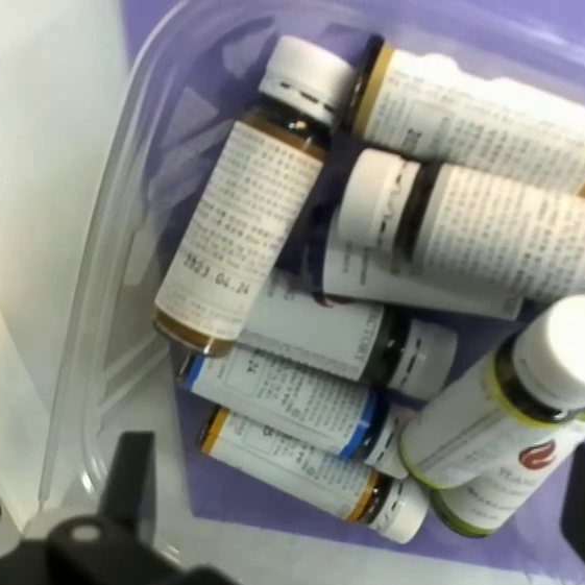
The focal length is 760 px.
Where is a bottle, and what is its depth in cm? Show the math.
Location: (270, 163)
Edges: (183, 344), (324, 50)
Size in pixels = √((324 − 183)² + (344 − 50)²) = 326 px
Physical size ≈ 7.6 cm
Depth = focal length × physical size / size in pixels = 760 × 7.6 / 326 = 17.7 cm
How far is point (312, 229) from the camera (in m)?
0.19
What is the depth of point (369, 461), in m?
0.23
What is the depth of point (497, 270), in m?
0.17
